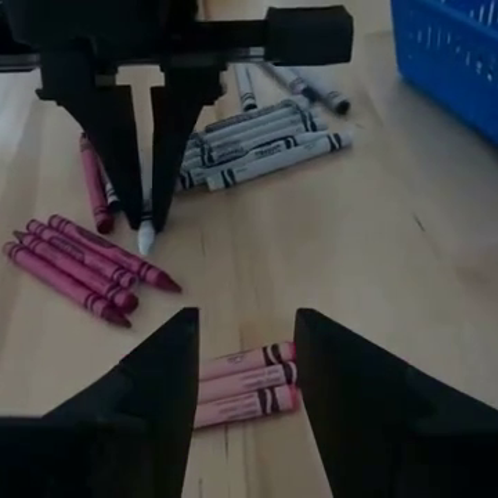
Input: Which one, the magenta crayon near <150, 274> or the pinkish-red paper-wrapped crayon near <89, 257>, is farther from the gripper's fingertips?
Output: The pinkish-red paper-wrapped crayon
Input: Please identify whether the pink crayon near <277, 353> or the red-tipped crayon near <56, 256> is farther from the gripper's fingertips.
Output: The red-tipped crayon
